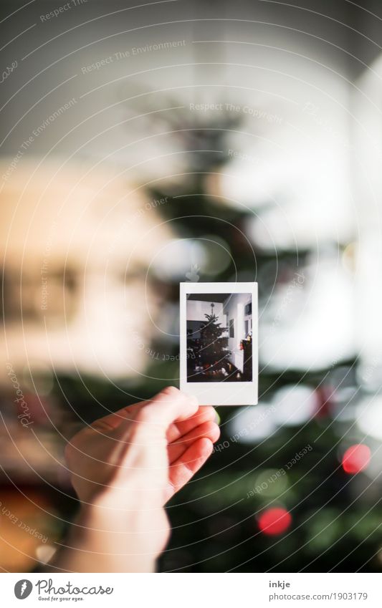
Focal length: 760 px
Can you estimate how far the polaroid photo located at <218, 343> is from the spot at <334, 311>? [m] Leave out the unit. 0.086
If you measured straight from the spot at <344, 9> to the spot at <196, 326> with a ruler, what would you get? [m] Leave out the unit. 0.247
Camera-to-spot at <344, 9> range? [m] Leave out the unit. 0.538
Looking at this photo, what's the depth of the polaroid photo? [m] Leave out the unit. 0.529
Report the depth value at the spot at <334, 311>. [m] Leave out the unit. 0.541
